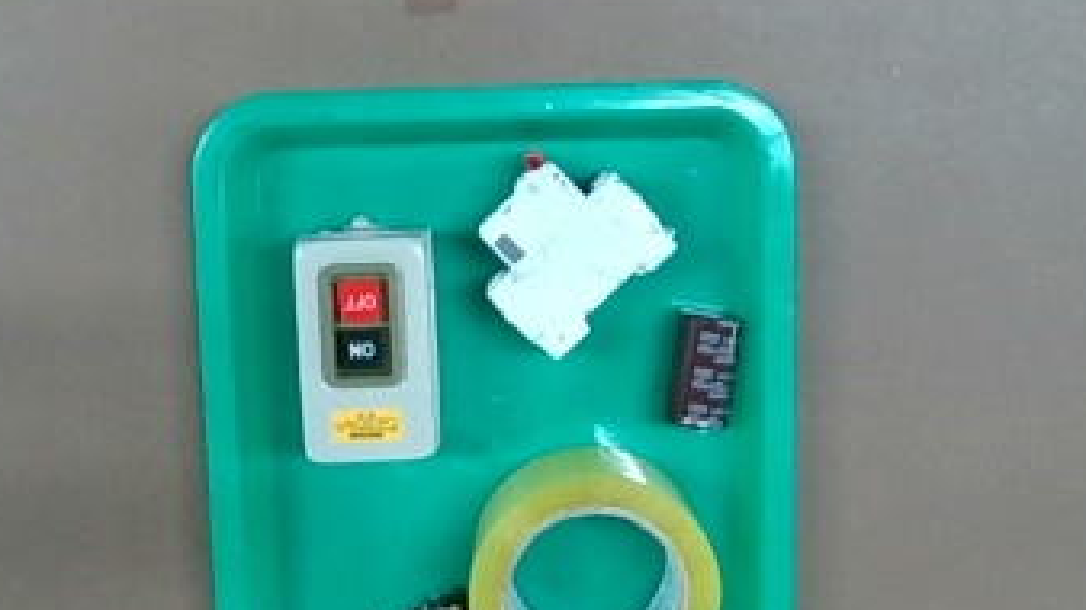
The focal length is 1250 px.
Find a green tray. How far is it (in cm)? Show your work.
Pixel: (326, 547)
Opposite edges: (208, 454), (792, 437)
Apparent size = √((792 − 208)² + (454 − 437)²) = 584 px
Physical size ≈ 26.3 cm
Depth = focal length × physical size ÷ apparent size = 1250 × 26.3 ÷ 584 = 56.3 cm
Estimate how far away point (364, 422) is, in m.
0.532
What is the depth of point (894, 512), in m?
0.591
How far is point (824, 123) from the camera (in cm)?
56.5
